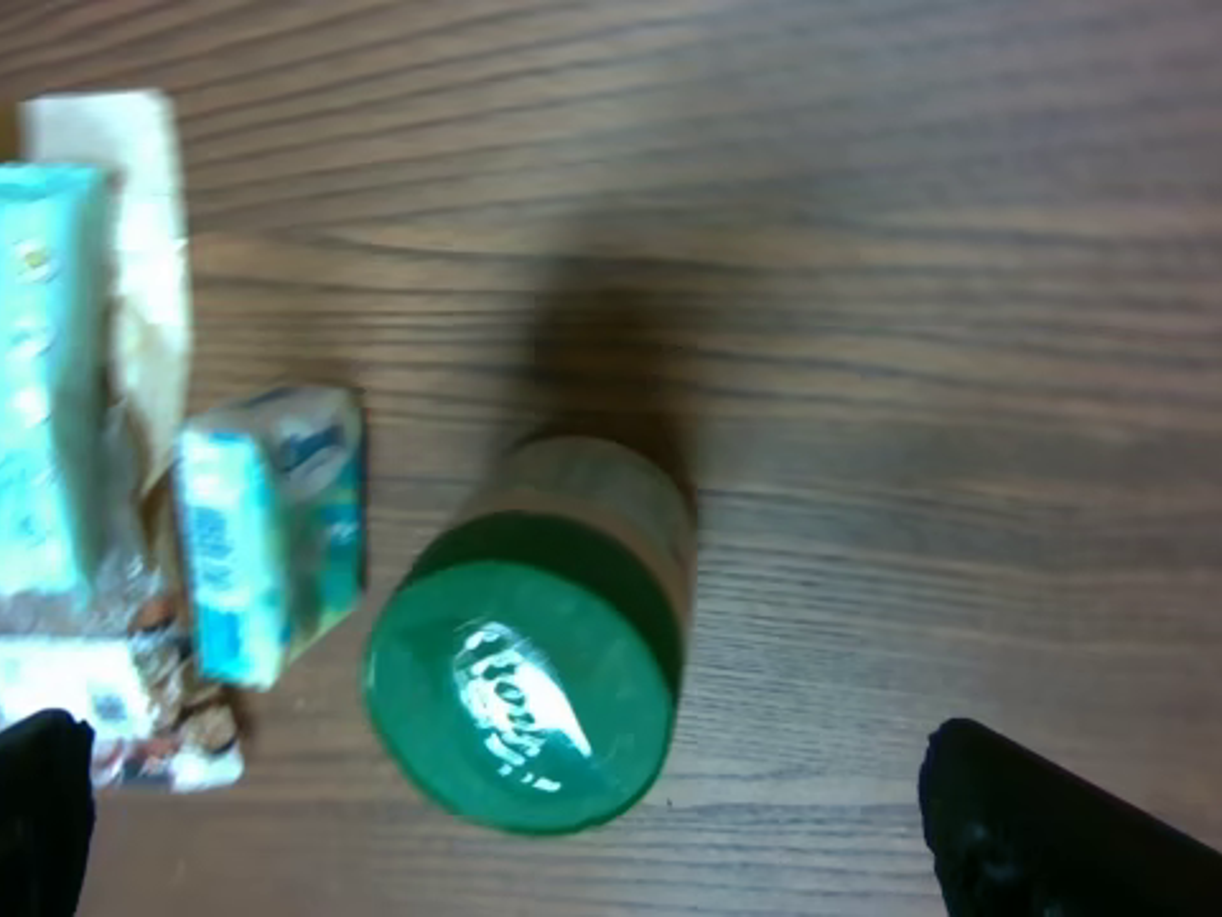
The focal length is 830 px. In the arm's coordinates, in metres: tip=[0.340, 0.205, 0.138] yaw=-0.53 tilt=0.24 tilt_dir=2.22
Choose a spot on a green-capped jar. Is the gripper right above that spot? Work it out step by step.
Green-capped jar: at (530, 627)
Where the gripper would land: (646, 414)
Error right in the image ≈ -0.013 m
Error up in the image ≈ -0.019 m
Image right, in the arm's axes = (cos(yaw), sin(yaw)) = (cos(-0.53), sin(-0.53)) = (0.863, -0.506)
Image up, in the arm's axes = (-sin(yaw), cos(yaw)) = (0.506, 0.863)
Move = error right × image right + error up × image up = -0.013 × (0.863, -0.506) + (-0.019) × (0.506, 0.863) = (-0.021, -0.010) m
Target = tip + move = (0.340, 0.205) + (-0.021, -0.010) = (0.319, 0.195) m
Length of the move = √((-0.021)² + (-0.010)²) = 0.023 m
Lined up (within 0.02 m)? 0.023 ≥ 0.02, so no
